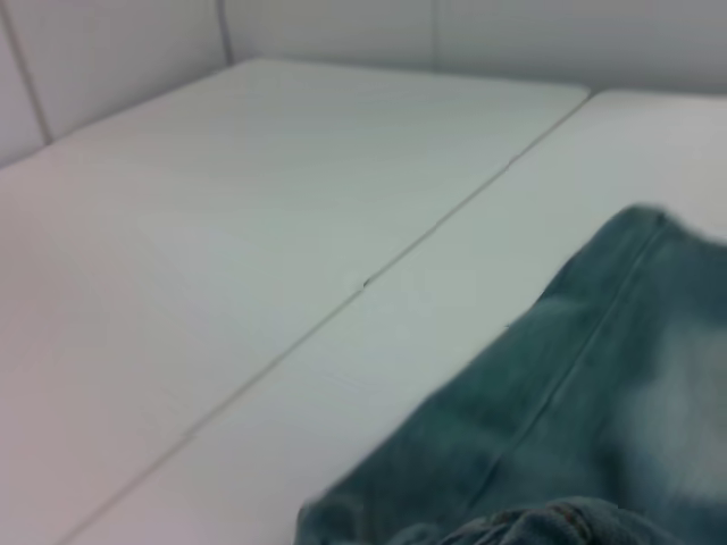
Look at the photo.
Operator: What is the direct line distance between the shorts at column 592, row 397 and point column 671, row 228? Roughly is fine. Spell it out.
Robot: Twenty centimetres.
Operator: Checking: how far is the shorts at column 592, row 397 from my camera right now? Roughly is fine. Spell it out.
Robot: Forty centimetres.
Operator: From where this photo was taken, how far away is point column 107, row 328? Roughly is fine. Spell it out.
Robot: Fifty-three centimetres.
